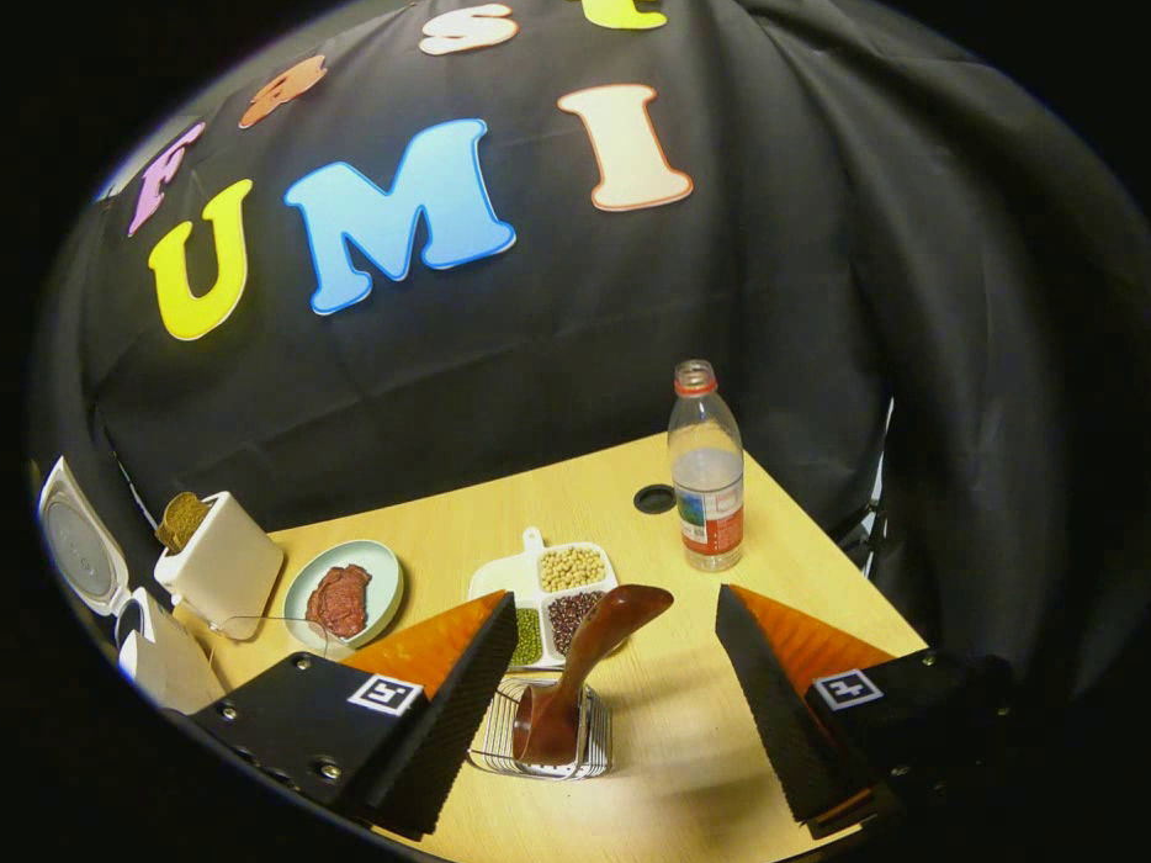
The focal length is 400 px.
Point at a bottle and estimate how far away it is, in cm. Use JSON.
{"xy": [701, 432], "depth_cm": 27.3}
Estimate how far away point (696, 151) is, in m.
0.477
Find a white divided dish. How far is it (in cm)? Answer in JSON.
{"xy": [509, 573], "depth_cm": 38.4}
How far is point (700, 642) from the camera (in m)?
0.273
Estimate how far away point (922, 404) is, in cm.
48.9
